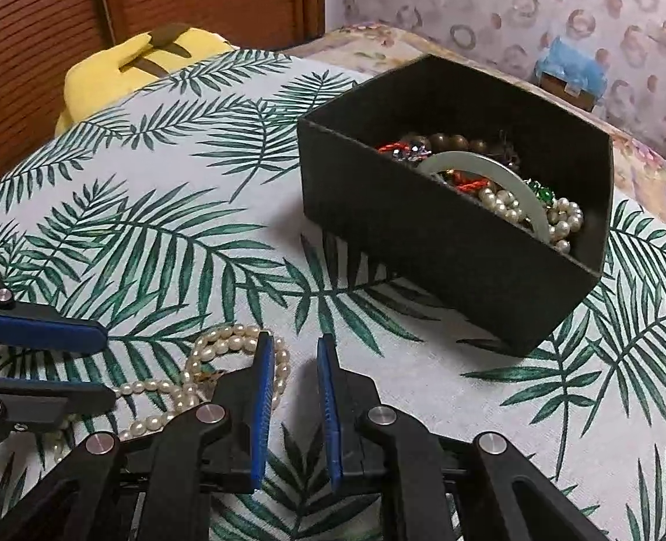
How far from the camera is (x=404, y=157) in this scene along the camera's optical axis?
0.574ft

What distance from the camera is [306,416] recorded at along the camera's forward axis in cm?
12.1

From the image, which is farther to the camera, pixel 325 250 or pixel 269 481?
pixel 325 250

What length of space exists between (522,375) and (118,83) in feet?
2.11

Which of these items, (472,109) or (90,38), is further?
(90,38)

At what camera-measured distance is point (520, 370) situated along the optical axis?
131 millimetres

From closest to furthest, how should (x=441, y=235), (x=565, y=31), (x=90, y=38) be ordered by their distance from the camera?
(x=441, y=235) < (x=90, y=38) < (x=565, y=31)

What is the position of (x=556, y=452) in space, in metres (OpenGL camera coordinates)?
(0.090, -0.072, -0.108)

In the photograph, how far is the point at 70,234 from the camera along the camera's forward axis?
0.563ft

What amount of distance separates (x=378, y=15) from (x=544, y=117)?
212.2 cm

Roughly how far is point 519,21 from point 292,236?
1.98 meters

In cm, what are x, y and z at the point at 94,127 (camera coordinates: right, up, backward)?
(-21.1, 12.8, -25.1)

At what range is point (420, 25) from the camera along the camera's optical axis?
1654 mm

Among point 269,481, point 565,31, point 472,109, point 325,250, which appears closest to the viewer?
point 269,481

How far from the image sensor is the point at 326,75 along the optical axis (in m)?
0.29

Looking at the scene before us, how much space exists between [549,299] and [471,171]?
83 millimetres

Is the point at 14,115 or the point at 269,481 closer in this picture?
the point at 269,481

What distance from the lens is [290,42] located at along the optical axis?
3.622 ft

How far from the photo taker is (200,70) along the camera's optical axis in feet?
1.03

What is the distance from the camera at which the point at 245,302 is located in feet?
0.49

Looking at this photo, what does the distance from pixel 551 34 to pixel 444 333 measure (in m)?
1.98

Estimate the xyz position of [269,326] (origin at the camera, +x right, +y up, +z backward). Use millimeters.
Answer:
(-25, -23, -143)

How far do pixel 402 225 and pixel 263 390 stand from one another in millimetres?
81
